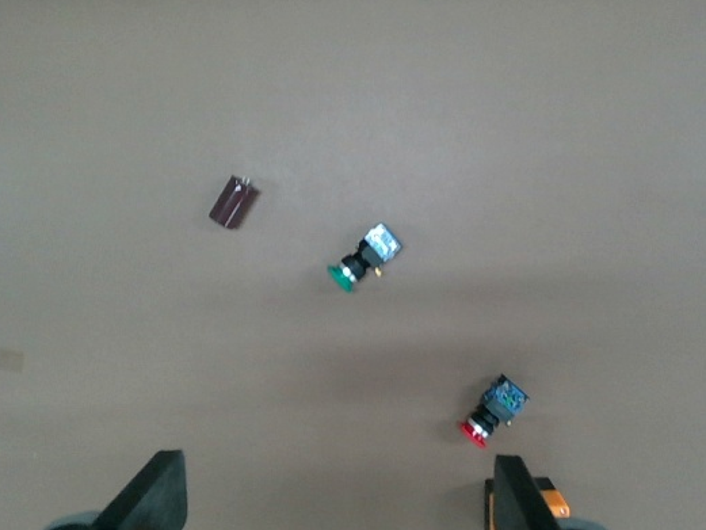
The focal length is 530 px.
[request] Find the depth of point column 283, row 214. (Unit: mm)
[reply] 577 mm or so.
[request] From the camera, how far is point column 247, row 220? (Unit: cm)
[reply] Somewhere near 58.0 cm.
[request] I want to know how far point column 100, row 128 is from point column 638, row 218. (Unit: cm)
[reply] I get 59.3 cm.
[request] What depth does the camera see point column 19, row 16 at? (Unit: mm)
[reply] Close to 574 mm.
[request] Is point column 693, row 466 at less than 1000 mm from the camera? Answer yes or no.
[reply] Yes
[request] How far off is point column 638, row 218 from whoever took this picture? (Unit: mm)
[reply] Around 556 mm.
